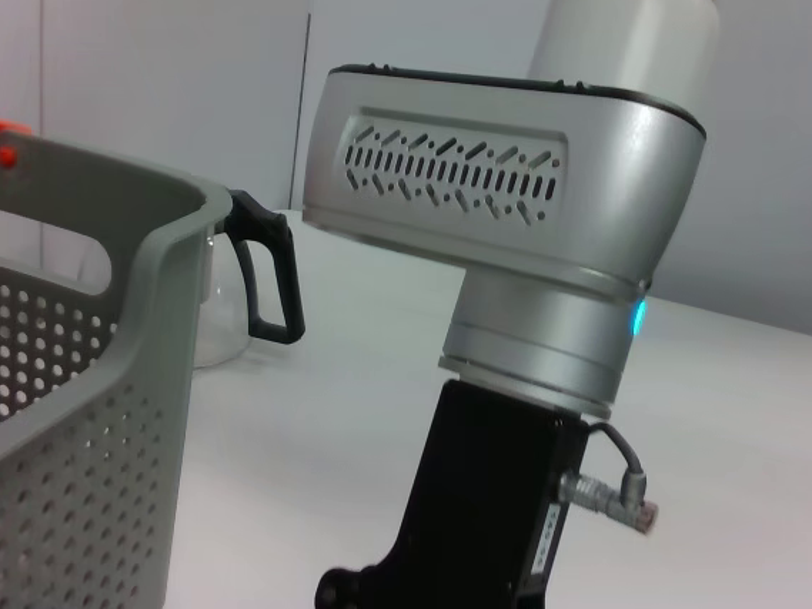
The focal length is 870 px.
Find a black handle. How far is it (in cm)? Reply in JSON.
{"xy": [249, 223], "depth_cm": 58.0}
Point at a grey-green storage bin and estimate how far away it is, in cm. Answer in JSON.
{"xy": [103, 467], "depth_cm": 28.6}
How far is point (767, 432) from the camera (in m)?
0.640
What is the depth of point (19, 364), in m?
0.406
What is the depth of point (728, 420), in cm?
64.8
